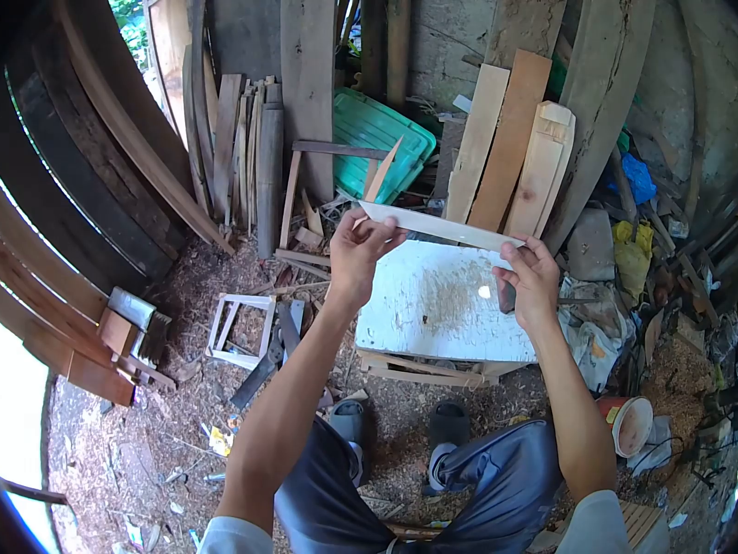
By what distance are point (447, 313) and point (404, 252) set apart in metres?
0.149

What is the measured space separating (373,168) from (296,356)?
749mm

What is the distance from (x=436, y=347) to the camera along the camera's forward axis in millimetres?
480

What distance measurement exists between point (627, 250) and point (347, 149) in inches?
42.64

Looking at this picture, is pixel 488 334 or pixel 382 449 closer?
pixel 488 334

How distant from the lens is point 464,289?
20.67 inches

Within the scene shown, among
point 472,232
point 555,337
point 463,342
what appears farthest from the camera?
point 463,342

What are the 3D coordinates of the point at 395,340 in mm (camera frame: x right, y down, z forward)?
(45, 111, 491)

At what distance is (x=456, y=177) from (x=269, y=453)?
829 mm

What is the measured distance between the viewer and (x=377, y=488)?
631 millimetres

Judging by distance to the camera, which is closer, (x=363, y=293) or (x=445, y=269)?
(x=363, y=293)

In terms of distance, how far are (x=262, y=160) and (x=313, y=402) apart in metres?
0.833

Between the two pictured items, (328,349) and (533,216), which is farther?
(533,216)

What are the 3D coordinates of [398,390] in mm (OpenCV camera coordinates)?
(84, 330, 783)

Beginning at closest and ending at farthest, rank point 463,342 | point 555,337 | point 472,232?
point 555,337
point 472,232
point 463,342

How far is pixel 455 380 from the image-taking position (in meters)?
0.767

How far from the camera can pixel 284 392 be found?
0.280 meters

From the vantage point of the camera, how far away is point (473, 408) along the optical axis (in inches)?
28.54

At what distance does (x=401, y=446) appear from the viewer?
0.698 m

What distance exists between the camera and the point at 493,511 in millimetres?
273

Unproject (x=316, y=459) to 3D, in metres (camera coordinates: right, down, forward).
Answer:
(-0.071, 0.236, 0.311)

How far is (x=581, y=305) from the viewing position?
77.6cm

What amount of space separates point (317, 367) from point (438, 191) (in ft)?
2.980
